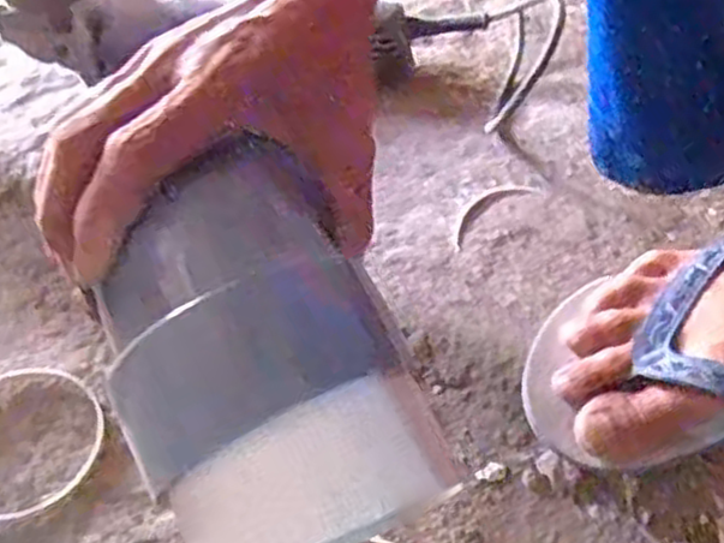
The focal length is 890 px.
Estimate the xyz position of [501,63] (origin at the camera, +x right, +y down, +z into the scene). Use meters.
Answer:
(0.102, -0.153, 0.641)

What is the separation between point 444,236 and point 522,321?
7.6 cm

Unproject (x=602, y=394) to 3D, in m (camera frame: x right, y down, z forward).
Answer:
(0.118, 0.060, 0.430)

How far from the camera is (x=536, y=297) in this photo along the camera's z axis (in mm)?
495

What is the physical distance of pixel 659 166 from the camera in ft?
0.927

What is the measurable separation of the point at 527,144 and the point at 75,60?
307 millimetres

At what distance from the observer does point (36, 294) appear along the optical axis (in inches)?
22.75

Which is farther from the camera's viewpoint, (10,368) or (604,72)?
(10,368)

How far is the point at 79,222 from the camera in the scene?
0.295 m

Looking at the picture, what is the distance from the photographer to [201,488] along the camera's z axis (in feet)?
0.857

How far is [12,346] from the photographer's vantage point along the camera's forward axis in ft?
1.801

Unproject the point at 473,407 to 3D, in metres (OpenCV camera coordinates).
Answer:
(0.061, 0.073, 0.477)

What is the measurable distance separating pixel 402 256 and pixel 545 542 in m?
0.176

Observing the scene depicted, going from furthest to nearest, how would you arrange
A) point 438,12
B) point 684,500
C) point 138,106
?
point 438,12 → point 684,500 → point 138,106

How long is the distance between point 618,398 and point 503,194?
0.167 m

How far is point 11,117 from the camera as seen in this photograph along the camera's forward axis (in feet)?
2.077

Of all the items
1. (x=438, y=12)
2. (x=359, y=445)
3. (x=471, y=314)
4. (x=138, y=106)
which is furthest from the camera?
(x=438, y=12)

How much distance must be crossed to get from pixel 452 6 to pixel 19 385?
1.383 ft

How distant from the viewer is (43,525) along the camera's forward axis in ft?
1.539

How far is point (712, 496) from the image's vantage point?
17.43 inches

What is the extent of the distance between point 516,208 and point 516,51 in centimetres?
16.4

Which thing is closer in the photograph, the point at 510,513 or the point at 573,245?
the point at 510,513

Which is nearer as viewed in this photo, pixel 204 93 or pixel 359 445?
pixel 359 445
